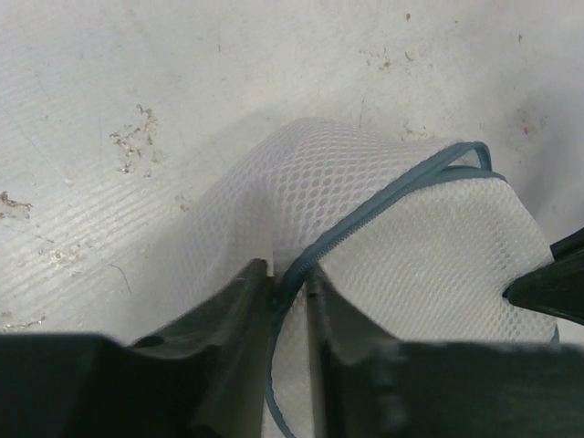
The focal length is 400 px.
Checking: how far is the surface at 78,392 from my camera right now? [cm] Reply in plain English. The estimated depth of the surface at 78,392 from the camera is 3.1 centimetres.
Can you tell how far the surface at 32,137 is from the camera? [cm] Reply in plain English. From the viewpoint of this photo, the surface at 32,137 is 19.8 centimetres away.
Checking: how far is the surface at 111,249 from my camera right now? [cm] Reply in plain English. Along the camera's viewing axis, the surface at 111,249 is 20.7 centimetres out.
